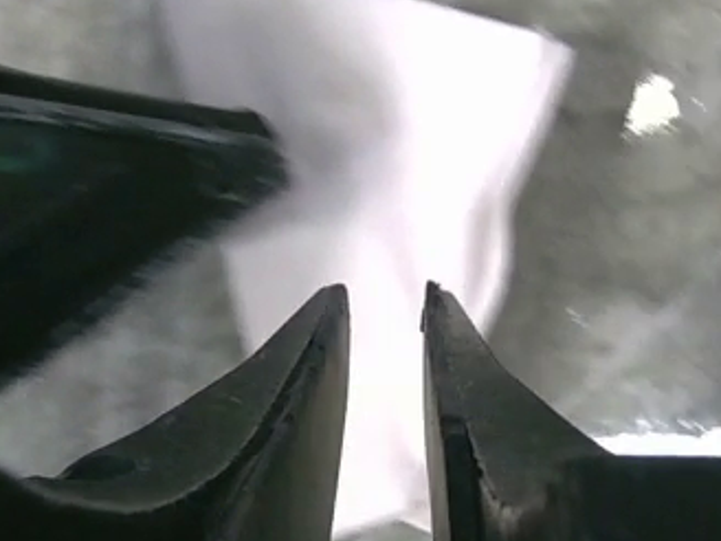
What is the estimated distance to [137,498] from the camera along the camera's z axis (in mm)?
67

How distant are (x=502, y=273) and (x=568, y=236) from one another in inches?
0.77

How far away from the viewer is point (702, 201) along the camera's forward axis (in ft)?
0.611

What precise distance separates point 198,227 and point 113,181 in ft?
0.066

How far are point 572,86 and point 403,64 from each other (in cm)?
4.3

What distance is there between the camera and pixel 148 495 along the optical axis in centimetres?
6.9

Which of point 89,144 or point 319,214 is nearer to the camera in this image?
point 89,144

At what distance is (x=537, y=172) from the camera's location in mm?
205

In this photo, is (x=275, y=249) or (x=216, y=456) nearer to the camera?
(x=216, y=456)

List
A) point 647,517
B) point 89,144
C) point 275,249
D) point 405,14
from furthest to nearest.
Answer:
point 275,249, point 405,14, point 89,144, point 647,517

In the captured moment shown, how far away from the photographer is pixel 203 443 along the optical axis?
3.40 inches

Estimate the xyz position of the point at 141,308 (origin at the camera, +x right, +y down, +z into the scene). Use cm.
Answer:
(-7.0, 1.2, 28.6)

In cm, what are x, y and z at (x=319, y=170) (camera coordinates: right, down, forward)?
(-1.1, -2.7, 22.8)

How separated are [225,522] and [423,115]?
0.157 m

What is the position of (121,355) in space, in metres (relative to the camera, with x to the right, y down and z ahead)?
(-0.078, 0.027, 0.293)

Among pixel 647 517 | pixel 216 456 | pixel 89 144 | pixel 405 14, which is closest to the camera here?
pixel 647 517

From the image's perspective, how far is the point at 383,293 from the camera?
228 mm

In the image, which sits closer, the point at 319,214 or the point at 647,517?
the point at 647,517

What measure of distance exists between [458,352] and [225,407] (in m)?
0.033

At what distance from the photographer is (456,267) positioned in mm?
216

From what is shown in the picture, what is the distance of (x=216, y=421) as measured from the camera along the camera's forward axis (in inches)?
3.64

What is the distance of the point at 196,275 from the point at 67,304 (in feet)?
0.294

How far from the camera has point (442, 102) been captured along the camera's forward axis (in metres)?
0.211
